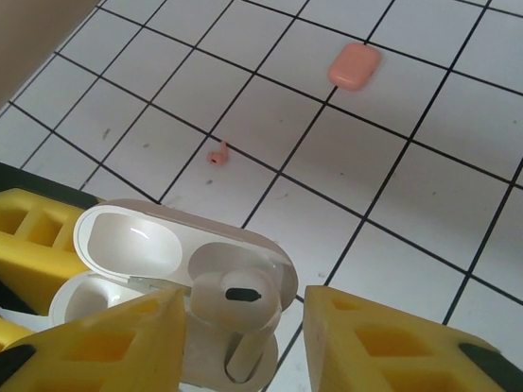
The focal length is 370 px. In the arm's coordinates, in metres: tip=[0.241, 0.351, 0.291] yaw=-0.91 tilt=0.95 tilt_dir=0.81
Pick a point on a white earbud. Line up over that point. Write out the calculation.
White earbud: pixel (236, 298)
Going straight down, the gripper lands at: (243, 306)
Gap right in the picture ≈ -0.002 m
Gap up in the picture ≈ 0.001 m
Picture right, in the arm's axes = (cos(yaw), sin(yaw)) = (cos(-0.91), sin(-0.91)) = (0.614, -0.790)
Picture up, in the arm's axes = (-sin(yaw), cos(yaw)) = (0.790, 0.614)
Move = gap right × picture right + gap up × picture up = -0.002 × (0.614, -0.790) + 0.001 × (0.790, 0.614) = (0.000, 0.002) m
Target = tip + move = (0.241, 0.351) + (0.000, 0.002) = (0.241, 0.353) m
Distance to move = √(0.000² + 0.002²) = 0.002 m
Lined up to begin with (within 0.02 m)? 0.002 < 0.02, so yes
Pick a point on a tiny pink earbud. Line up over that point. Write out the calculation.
Tiny pink earbud: pixel (217, 155)
Going straight down, the gripper lands at: (243, 306)
Gap right in the picture ≈ -0.081 m
Gap up in the picture ≈ 0.196 m
Picture right, in the arm's axes = (cos(yaw), sin(yaw)) = (cos(-0.91), sin(-0.91)) = (0.614, -0.790)
Picture up, in the arm's axes = (-sin(yaw), cos(yaw)) = (0.790, 0.614)
Move = gap right × picture right + gap up × picture up = -0.081 × (0.614, -0.790) + 0.196 × (0.790, 0.614) = (0.105, 0.184) m
Target = tip + move = (0.241, 0.351) + (0.105, 0.184) = (0.346, 0.535) m
Distance to move = √(0.105² + 0.184²) = 0.212 m
Lined up to begin with (within 0.02 m)? 0.212 ≥ 0.02, so no
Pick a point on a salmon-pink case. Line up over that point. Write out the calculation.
Salmon-pink case: pixel (354, 65)
Going straight down, the gripper lands at: (243, 306)
Gap right in the picture ≈ 0.082 m
Gap up in the picture ≈ 0.283 m
Picture right, in the arm's axes = (cos(yaw), sin(yaw)) = (cos(-0.91), sin(-0.91)) = (0.614, -0.790)
Picture up, in the arm's axes = (-sin(yaw), cos(yaw)) = (0.790, 0.614)
Move = gap right × picture right + gap up × picture up = 0.082 × (0.614, -0.790) + 0.283 × (0.790, 0.614) = (0.274, 0.109) m
Target = tip + move = (0.241, 0.351) + (0.274, 0.109) = (0.515, 0.460) m
Distance to move = √(0.274² + 0.109²) = 0.295 m
Lined up to begin with (within 0.02 m)? 0.295 ≥ 0.02, so no
